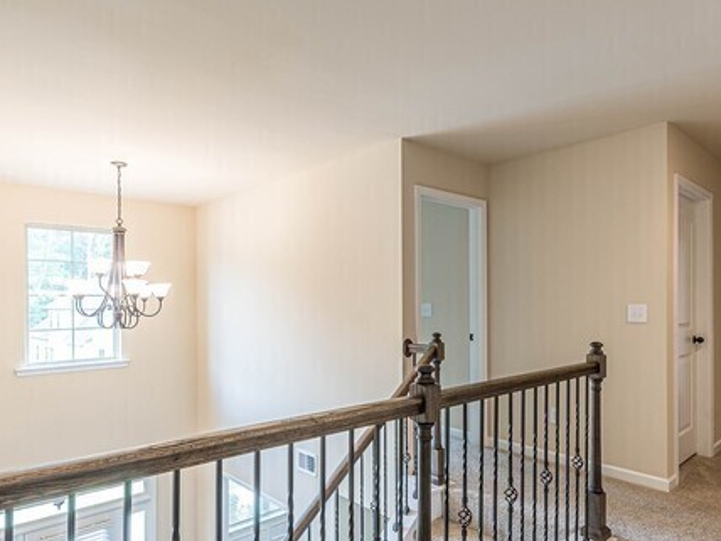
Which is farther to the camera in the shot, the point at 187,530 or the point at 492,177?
the point at 187,530

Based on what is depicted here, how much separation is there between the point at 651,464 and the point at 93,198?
556cm

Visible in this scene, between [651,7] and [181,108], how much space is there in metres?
2.51

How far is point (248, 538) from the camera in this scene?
21.2 feet

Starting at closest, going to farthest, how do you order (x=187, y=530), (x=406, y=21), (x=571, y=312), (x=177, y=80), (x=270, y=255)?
1. (x=406, y=21)
2. (x=177, y=80)
3. (x=571, y=312)
4. (x=270, y=255)
5. (x=187, y=530)

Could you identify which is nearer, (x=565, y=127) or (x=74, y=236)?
(x=565, y=127)

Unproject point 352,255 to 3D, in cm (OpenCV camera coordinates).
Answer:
(-4, -11, 388)

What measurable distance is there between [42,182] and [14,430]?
7.48 feet

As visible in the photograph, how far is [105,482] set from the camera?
109cm

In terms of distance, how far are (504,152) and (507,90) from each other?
1.11 meters

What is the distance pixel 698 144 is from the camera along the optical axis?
11.1ft

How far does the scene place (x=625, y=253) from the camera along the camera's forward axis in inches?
125

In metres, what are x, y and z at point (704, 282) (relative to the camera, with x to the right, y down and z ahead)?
(2.65, 0.09, 3.54)

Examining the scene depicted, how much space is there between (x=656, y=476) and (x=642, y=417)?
0.37 m

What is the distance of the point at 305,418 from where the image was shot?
4.56ft

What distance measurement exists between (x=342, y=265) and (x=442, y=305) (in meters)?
1.16

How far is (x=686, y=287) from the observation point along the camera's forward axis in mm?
3515

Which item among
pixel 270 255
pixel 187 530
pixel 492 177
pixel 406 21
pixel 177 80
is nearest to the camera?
pixel 406 21

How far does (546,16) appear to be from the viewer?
1993 mm

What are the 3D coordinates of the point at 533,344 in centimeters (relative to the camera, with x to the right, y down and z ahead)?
(136, 58, 372)

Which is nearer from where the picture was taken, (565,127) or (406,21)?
(406,21)

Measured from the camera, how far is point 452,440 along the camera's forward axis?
172 inches

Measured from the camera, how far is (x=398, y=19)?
6.87ft
